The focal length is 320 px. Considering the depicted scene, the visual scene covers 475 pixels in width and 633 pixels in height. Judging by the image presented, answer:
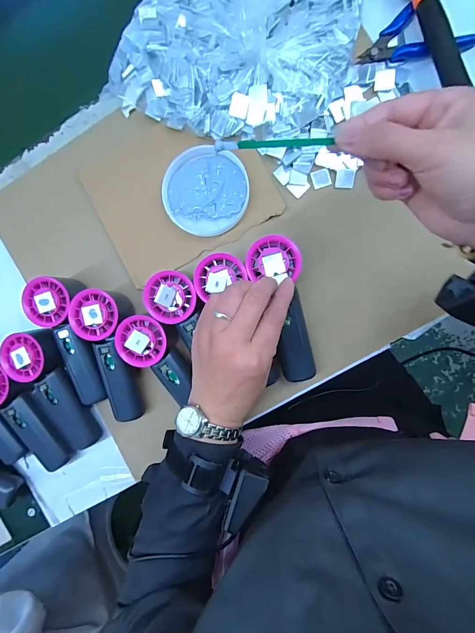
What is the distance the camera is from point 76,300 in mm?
359

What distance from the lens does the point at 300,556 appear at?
0.639ft

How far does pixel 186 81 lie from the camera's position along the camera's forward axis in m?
0.365

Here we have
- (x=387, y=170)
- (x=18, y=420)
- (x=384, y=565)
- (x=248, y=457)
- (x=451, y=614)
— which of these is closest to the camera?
(x=451, y=614)

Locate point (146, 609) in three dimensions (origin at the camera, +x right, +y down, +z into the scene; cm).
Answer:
(-7.8, 25.1, 27.5)

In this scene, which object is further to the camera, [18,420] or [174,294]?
[18,420]

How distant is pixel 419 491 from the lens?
0.201m

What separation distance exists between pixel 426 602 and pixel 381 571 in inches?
0.89

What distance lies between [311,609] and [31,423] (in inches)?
14.47

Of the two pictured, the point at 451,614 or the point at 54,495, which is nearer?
the point at 451,614

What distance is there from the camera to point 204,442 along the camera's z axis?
11.79 inches

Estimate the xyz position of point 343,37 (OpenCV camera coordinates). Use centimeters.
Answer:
(11.1, -29.4, 33.8)

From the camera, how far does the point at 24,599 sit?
44.8cm

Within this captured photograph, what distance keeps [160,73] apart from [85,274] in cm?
25.4

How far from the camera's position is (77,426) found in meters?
0.395

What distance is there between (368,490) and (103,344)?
11.72 inches

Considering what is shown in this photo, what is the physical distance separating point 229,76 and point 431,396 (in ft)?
3.521

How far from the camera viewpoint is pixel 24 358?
36.7 centimetres

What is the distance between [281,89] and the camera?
34.6cm

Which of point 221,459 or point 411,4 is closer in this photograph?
point 221,459

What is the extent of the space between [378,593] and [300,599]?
0.041 metres

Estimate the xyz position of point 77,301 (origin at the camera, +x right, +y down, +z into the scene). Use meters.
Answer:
(-0.178, -0.017, 0.359)

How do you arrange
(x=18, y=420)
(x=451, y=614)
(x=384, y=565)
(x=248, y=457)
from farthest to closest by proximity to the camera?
(x=18, y=420)
(x=248, y=457)
(x=384, y=565)
(x=451, y=614)
